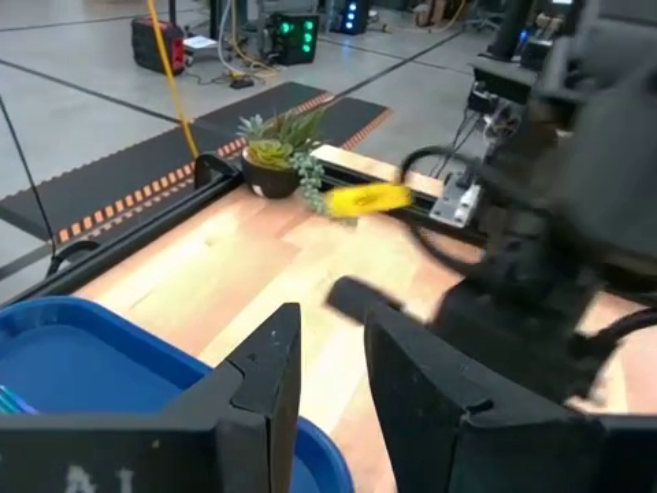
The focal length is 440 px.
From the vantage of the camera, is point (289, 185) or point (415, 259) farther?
point (289, 185)

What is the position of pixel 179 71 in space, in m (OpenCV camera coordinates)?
(-1.316, -1.543, 3.827)

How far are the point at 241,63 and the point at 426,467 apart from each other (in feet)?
15.269

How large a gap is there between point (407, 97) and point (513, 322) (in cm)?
407.3

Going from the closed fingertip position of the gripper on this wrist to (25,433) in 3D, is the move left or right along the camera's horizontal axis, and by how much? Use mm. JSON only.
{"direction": "left", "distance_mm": 26}

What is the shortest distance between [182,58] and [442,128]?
2273mm

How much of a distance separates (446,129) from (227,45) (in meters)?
2.442

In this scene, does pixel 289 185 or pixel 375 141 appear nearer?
pixel 289 185

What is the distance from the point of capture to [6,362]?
0.365 m

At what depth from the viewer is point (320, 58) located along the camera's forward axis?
4.923m

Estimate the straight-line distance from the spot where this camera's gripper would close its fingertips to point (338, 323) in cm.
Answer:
37.0

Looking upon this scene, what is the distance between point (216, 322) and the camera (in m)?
0.446

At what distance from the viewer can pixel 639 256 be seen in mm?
146

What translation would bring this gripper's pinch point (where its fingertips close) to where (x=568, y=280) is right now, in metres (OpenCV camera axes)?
(0.107, -0.005, 0.099)

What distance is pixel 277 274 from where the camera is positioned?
526 millimetres

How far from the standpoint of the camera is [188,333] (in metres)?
0.428

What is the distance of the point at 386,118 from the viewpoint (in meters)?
3.482

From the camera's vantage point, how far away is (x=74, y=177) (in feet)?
7.231

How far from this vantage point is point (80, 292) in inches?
17.61

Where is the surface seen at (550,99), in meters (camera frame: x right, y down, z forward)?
(0.105, -0.070, 0.219)

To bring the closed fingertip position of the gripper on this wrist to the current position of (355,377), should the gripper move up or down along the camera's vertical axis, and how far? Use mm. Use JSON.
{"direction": "down", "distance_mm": 103}

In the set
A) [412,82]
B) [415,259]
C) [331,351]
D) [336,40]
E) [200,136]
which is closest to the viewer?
[331,351]

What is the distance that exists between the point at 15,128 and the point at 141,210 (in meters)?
1.283

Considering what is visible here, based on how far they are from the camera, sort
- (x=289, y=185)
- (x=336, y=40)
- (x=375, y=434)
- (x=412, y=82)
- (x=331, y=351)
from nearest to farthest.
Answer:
1. (x=375, y=434)
2. (x=331, y=351)
3. (x=289, y=185)
4. (x=412, y=82)
5. (x=336, y=40)

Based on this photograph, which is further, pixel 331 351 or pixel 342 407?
pixel 331 351

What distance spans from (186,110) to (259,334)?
3.393m

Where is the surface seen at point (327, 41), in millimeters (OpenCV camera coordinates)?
(-18, -2508, 5453)
